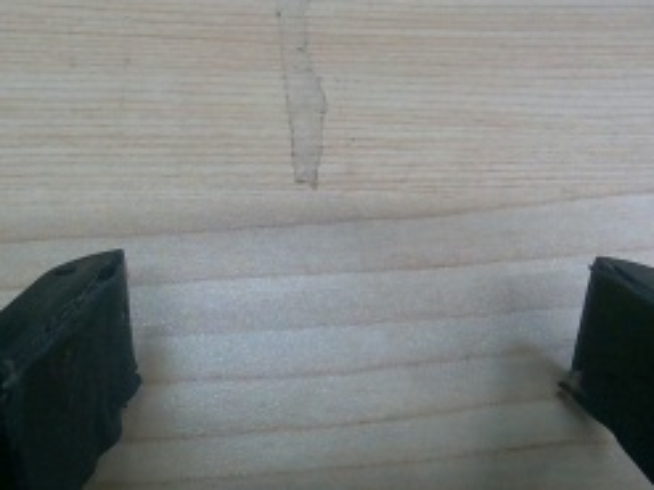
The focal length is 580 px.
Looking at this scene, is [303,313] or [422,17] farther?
[422,17]

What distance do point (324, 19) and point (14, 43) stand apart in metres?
0.102

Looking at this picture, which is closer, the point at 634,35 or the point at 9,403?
the point at 9,403

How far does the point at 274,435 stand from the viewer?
13.3 centimetres

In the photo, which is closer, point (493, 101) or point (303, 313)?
point (303, 313)

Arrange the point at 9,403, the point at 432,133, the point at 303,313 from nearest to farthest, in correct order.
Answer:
the point at 9,403
the point at 303,313
the point at 432,133

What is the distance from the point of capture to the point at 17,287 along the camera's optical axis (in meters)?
0.144

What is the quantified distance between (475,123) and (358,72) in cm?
4.0

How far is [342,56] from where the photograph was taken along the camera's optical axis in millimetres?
191

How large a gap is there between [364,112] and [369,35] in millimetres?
33

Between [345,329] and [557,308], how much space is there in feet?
0.187

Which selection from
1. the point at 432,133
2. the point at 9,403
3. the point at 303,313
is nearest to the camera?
the point at 9,403

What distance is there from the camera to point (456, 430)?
137 millimetres

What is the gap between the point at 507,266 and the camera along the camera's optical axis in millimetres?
159

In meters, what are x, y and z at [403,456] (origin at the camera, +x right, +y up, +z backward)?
(0.018, -0.049, -0.133)

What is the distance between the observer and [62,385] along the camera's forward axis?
7.5 centimetres

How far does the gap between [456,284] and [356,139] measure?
0.054 meters

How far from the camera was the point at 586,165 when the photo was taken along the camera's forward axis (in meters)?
0.177

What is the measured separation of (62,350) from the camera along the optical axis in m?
0.075

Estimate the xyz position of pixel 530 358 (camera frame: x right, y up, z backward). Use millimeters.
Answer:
(51, -29, -147)

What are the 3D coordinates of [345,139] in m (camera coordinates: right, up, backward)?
(0.005, 0.032, -0.175)

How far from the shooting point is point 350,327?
147 mm

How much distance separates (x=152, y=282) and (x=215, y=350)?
0.084ft
